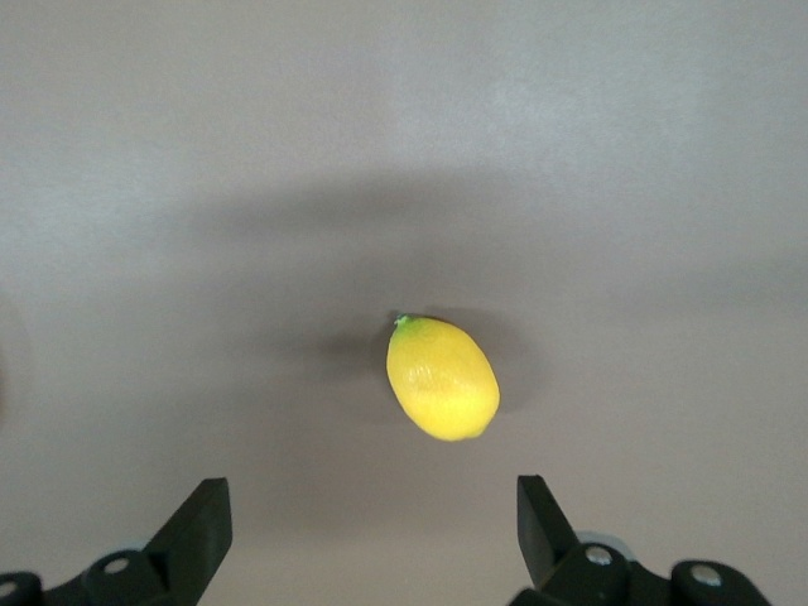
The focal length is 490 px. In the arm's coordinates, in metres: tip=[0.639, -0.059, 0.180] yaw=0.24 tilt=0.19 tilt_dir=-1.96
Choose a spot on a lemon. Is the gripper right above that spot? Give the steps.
Lemon: at (442, 378)
Where the gripper would land: (413, 337)
Offset right in the picture: about 0.020 m
Offset up in the picture: about -0.021 m
Picture right, in the arm's axes = (cos(yaw), sin(yaw)) = (cos(0.24), sin(0.24)) = (0.971, 0.238)
Picture up, in the arm's axes = (-sin(yaw), cos(yaw)) = (-0.238, 0.971)
Move = offset right * picture right + offset up * picture up = 0.020 * (0.971, 0.238) + (-0.021) * (-0.238, 0.971) = (0.024, -0.016) m
New position = tip + move = (0.639, -0.059) + (0.024, -0.016) = (0.663, -0.075) m
Distance to move = sqrt(0.024^2 + (-0.016)^2) = 0.029 m
Lined up (within 0.02 m)? 0.029 >= 0.02, so no
